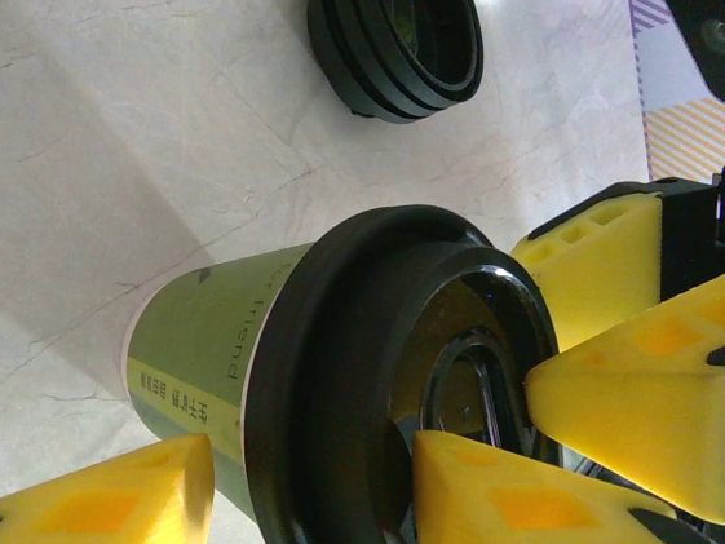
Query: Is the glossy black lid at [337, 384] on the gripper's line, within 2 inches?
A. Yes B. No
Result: A. Yes
